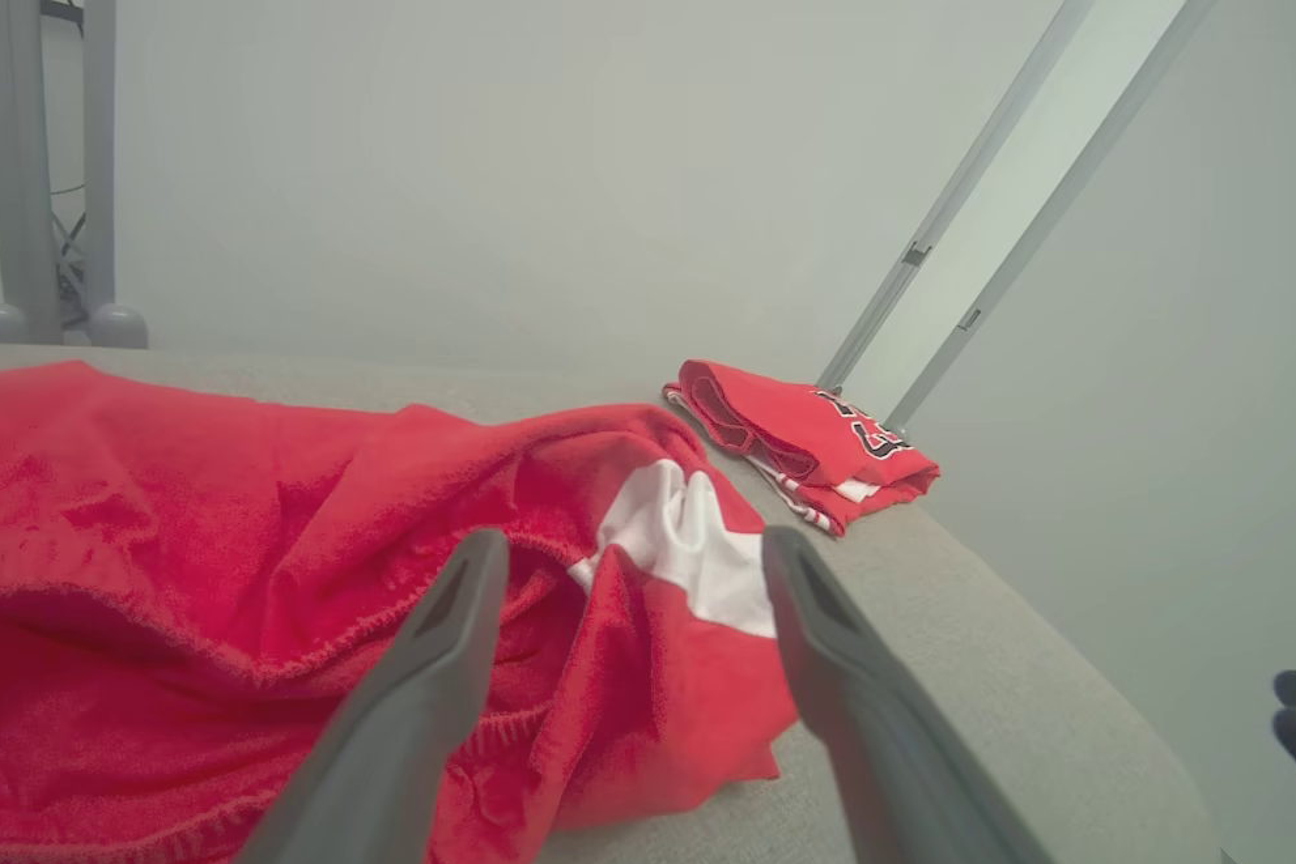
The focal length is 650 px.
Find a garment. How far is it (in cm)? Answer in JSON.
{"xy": [840, 465], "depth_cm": 45.2}
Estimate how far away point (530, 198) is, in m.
0.622
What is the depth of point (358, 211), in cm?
55.1
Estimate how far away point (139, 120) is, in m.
0.433
